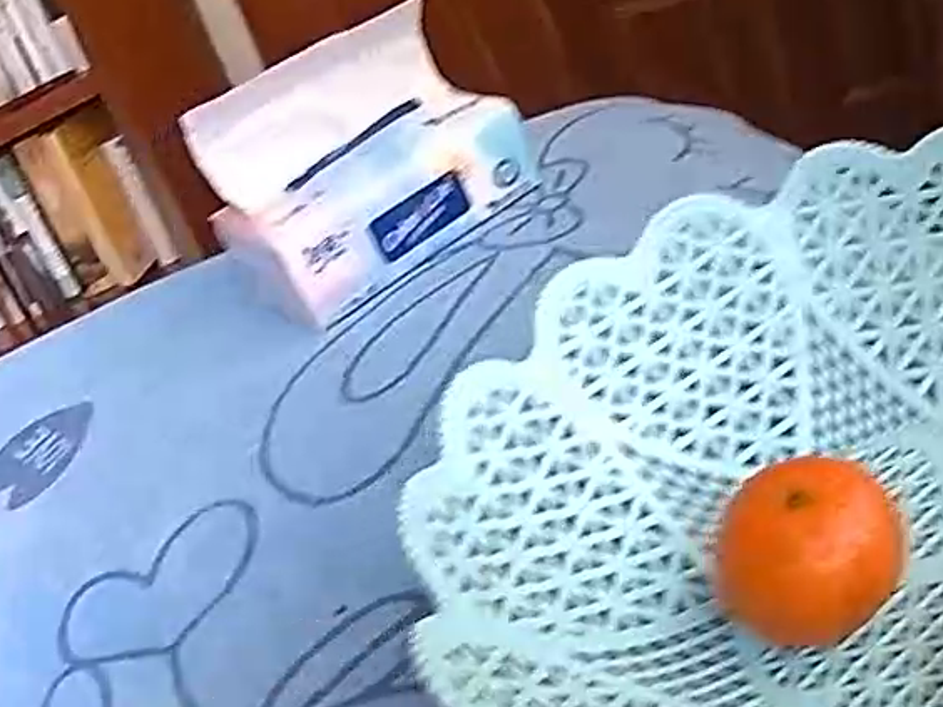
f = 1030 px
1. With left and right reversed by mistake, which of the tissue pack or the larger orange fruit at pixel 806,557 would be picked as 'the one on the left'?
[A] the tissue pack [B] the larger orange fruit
[B] the larger orange fruit
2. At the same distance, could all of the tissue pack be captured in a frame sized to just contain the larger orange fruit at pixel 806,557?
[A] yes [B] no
[B] no
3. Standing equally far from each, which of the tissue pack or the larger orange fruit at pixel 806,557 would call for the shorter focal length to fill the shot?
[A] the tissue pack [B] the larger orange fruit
[A] the tissue pack
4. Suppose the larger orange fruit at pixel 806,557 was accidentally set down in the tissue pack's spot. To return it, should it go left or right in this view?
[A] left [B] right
[B] right
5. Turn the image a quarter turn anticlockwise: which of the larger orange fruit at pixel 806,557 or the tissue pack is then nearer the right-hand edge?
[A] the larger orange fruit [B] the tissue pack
[A] the larger orange fruit
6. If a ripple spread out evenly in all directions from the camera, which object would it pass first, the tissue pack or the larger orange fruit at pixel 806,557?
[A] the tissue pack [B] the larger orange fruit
[B] the larger orange fruit
